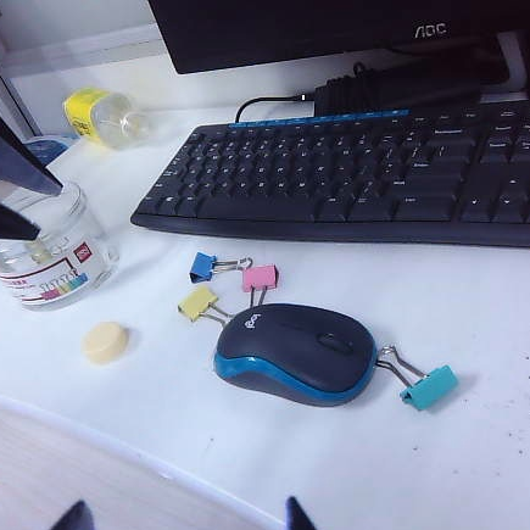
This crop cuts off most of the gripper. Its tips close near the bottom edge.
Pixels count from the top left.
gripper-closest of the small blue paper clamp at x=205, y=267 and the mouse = the mouse
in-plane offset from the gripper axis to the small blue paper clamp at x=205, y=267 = left 2.8 cm and down 13.2 cm
